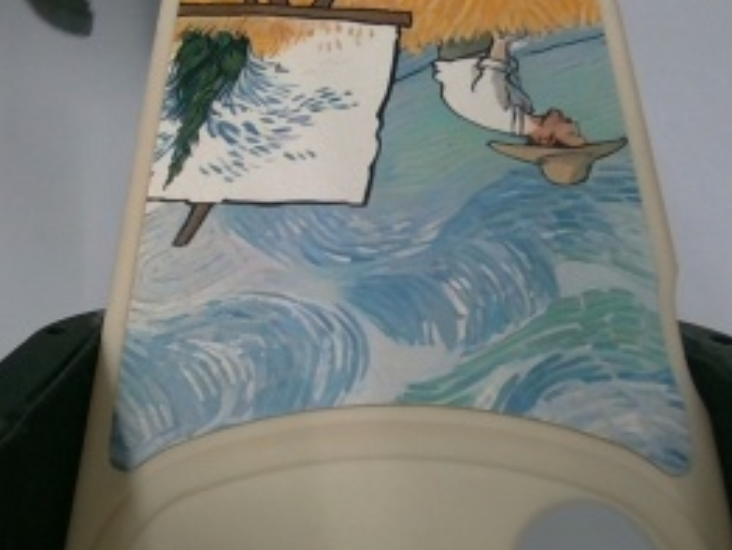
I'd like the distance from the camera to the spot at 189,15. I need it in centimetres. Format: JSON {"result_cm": 9.4}
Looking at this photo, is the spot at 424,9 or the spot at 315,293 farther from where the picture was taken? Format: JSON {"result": "spot at 424,9"}
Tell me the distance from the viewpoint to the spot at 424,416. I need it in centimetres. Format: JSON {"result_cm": 6.7}
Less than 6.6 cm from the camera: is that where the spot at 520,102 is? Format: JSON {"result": false}
